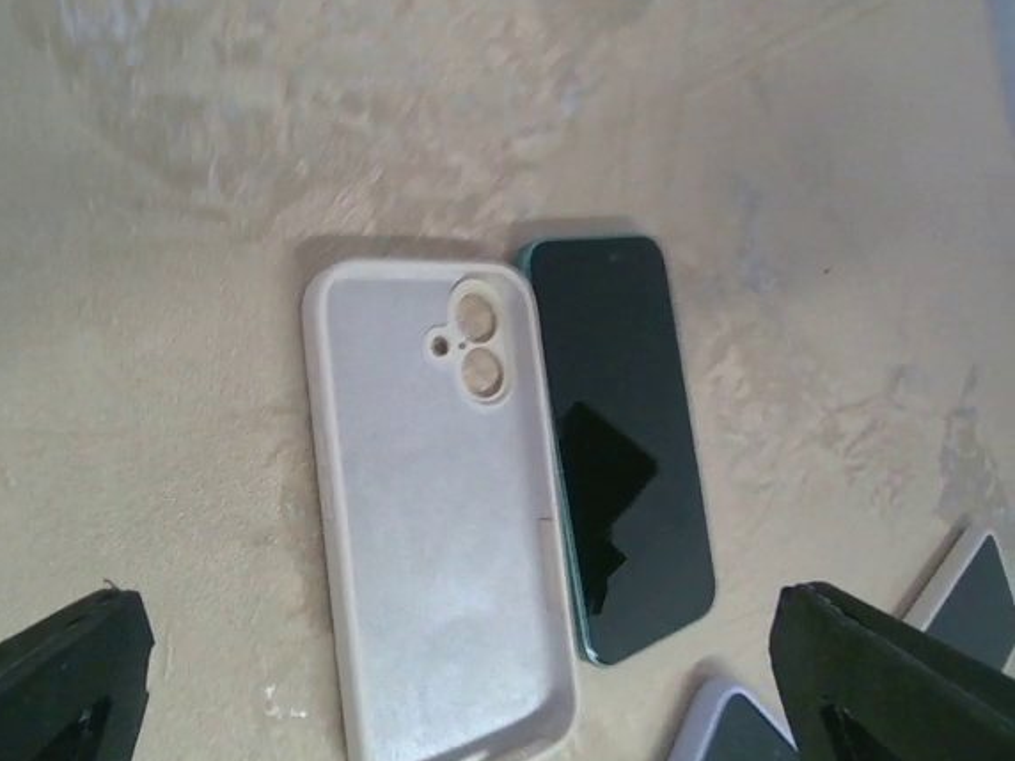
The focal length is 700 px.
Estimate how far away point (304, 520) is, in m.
0.186
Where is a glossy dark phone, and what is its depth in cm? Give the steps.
Pixel: (643, 572)
Edges: (589, 237), (653, 640)
Span in the image = √((653 − 589)² + (640 − 237)²) = 408 px
Physical span ≈ 14.6 cm
Depth = focal length × physical span / span in the image = 700 × 14.6 / 408 = 25.0 cm
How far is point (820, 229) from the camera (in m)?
0.353
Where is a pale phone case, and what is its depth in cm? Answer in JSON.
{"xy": [444, 550], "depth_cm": 21.0}
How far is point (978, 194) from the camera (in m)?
0.479
